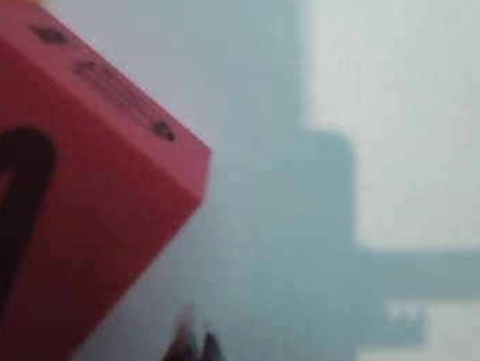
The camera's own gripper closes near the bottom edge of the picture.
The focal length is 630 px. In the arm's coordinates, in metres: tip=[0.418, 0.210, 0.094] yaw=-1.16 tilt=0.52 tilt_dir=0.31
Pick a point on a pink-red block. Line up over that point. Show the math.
Pink-red block: at (0, 215)
Spot straight below the gripper: (209, 253)
Error right in the image ≈ -0.030 m
Error up in the image ≈ 0.019 m
Image right, in the arm's axes = (cos(yaw), sin(yaw)) = (cos(-1.16), sin(-1.16)) = (0.399, -0.917)
Image up, in the arm's axes = (-sin(yaw), cos(yaw)) = (0.917, 0.399)
Move = error right × image right + error up × image up = -0.030 × (0.399, -0.917) + 0.019 × (0.917, 0.399) = (0.005, 0.035) m
Goal = tip + move = (0.418, 0.210) + (0.005, 0.035) = (0.423, 0.245) m
Distance to move = √(0.005² + 0.035²) = 0.035 m
Lined up to begin with (within 0.02 m)? 0.035 ≥ 0.02, so no
